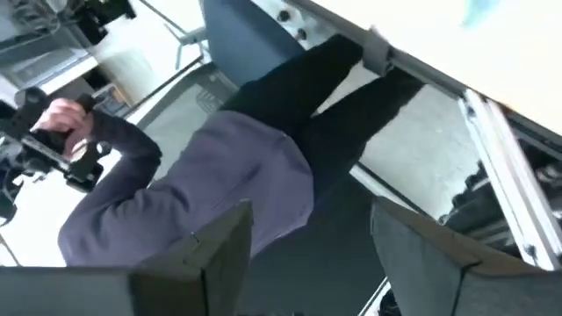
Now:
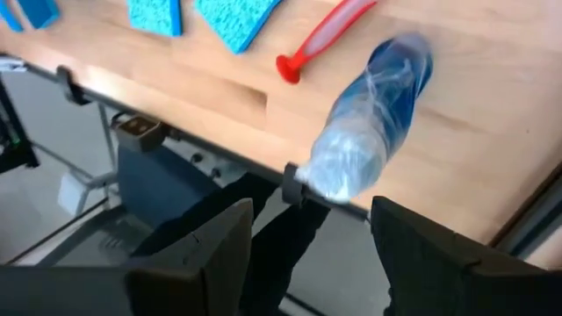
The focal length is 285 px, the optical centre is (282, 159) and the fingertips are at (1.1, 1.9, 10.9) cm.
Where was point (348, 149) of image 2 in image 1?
out of view
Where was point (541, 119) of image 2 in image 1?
out of view
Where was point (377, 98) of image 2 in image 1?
out of view
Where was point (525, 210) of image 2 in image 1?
out of view
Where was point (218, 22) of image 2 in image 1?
out of view
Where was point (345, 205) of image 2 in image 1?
[435, 78]
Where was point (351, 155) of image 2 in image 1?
out of view
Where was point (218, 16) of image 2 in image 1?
out of view
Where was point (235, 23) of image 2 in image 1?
out of view
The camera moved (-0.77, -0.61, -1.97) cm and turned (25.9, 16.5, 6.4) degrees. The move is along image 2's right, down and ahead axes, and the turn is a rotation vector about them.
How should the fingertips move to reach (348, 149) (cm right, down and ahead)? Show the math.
Same point in image 1: out of view, so can't triangulate
Depth by eye: about 10.6 cm
Right of the camera = (x - centre x) * depth / focal length = (348 - 282) * 10.6 / 285 = 2.5 cm
Down from the camera = (y - centre y) * depth / focal length = (149 - 159) * 10.6 / 285 = -0.4 cm
From the fingertips = (right, down, depth) - fingertips = (2.5, -0.4, 10.6) - (1.1, 1.9, 10.9) = (1.4, -2.3, -0.3) cm
Between the fingers? no
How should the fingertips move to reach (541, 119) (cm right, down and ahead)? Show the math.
Same point in image 1: out of view, so can't triangulate
Depth by eye: about 20.6 cm
Right of the camera: about 19.0 cm
Down from the camera: about -2.9 cm
From the fingertips = (right, down, depth) - fingertips = (19.0, -2.9, 20.6) - (1.1, 1.9, 10.9) = (17.9, -4.8, 9.7) cm
Between the fingers? no
